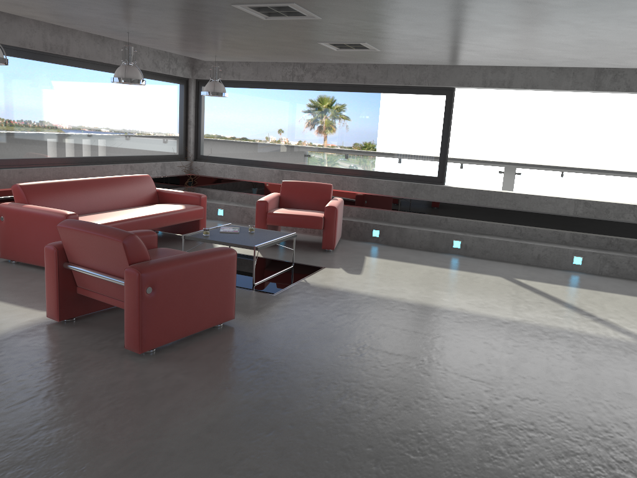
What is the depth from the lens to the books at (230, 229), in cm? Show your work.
Edges: (220, 229), (239, 229)
Actual size across the line of sight: about 23.8 cm
Size in pixels = 239 - 220 = 19 px
Focal length: about 550 px
Depth = focal length * actual size / size in pixels = 550 * 23.8 / 19 = 688.9 cm
